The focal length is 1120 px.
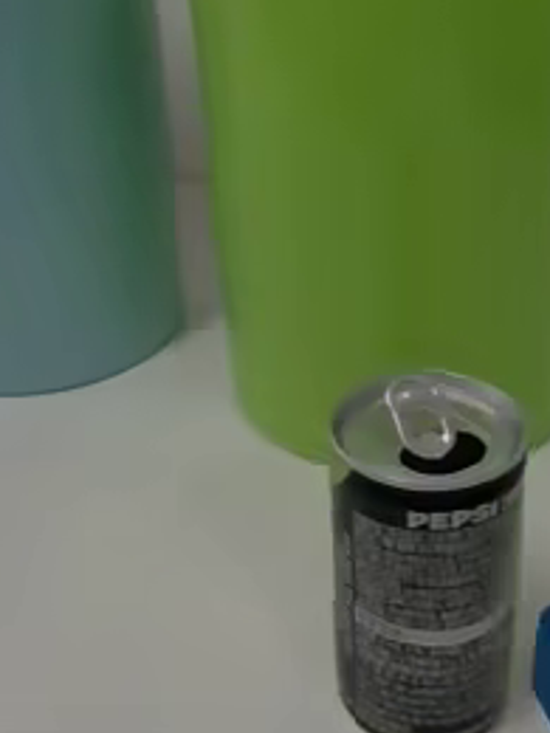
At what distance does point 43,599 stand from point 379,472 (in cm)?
16.2

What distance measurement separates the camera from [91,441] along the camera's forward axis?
478mm

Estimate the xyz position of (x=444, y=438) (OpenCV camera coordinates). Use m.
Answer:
(0.044, 0.019, 0.307)

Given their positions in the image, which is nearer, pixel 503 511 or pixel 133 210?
pixel 503 511

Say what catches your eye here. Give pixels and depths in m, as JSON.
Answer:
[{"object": "can", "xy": [424, 562], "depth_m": 0.298}]

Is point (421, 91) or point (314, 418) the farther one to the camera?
point (314, 418)

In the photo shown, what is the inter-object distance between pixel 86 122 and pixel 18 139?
3.0 cm

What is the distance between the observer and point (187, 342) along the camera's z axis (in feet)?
1.789

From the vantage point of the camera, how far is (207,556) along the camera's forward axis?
413 millimetres

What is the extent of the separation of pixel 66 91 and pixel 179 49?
9.21 inches

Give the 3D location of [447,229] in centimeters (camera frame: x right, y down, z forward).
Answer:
(5.8, -4.7, 39.3)

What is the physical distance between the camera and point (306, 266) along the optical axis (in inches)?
16.19

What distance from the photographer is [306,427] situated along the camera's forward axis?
45.1 centimetres

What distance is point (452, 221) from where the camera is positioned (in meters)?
0.391

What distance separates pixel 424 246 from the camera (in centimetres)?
39.6

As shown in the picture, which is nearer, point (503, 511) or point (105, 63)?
point (503, 511)

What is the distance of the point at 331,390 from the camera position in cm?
43.5

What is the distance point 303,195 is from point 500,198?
6.7cm
